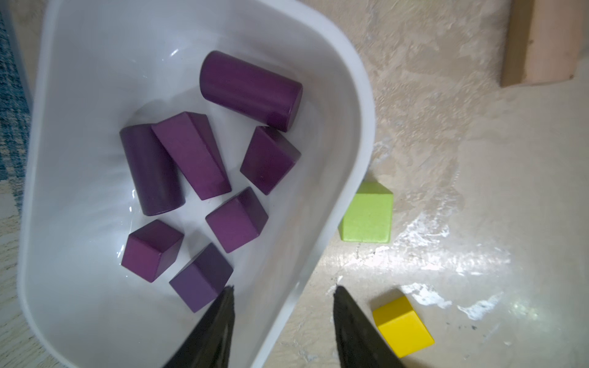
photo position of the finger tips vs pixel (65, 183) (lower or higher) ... Lower
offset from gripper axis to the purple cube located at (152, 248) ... Left 98 millimeters; down 25 millimeters
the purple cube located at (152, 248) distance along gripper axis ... 53 millimeters
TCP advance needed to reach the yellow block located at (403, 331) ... 24 millimeters
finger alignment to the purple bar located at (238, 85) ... Left 28 millimeters; up 79 millimeters
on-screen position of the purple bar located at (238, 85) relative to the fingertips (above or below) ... Above
